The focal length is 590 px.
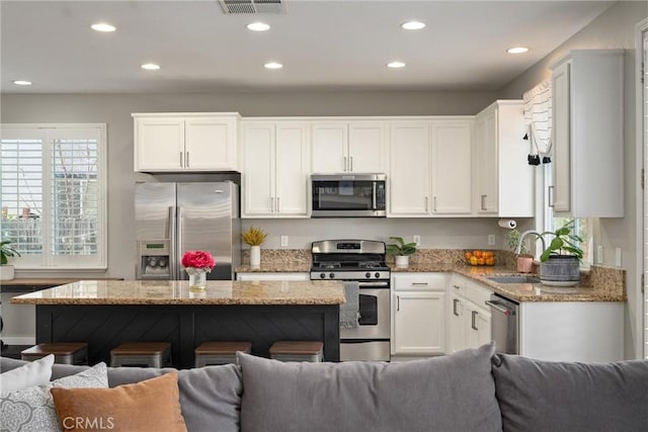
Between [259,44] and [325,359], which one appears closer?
[325,359]

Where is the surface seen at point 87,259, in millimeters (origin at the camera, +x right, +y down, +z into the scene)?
(-2512, 463, 6309)

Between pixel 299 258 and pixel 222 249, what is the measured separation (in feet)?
3.29

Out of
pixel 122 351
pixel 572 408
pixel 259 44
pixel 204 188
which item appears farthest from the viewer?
pixel 204 188

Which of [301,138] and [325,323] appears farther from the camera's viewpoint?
[301,138]

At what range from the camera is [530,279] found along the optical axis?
4.73 meters

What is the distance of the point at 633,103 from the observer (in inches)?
137

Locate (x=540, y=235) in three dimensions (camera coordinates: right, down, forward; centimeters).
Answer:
(157, 14, 431)

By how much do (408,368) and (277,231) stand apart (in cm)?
429

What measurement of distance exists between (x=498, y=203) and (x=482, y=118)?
0.93 m

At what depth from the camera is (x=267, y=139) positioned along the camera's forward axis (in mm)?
5910

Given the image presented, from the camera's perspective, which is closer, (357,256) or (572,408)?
(572,408)

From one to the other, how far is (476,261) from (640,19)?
295 cm

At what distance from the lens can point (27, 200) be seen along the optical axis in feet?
20.7

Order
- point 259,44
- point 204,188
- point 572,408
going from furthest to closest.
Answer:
point 204,188, point 259,44, point 572,408

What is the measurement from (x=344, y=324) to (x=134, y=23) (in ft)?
9.75

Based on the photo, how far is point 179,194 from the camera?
5539mm

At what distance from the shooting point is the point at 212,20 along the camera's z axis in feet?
12.9

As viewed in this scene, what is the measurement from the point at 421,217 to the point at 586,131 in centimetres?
246

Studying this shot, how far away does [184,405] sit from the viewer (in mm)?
2008

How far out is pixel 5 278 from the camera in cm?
612

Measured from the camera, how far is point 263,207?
5.93m

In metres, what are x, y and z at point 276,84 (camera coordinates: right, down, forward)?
(-0.46, -1.30, 5.85)
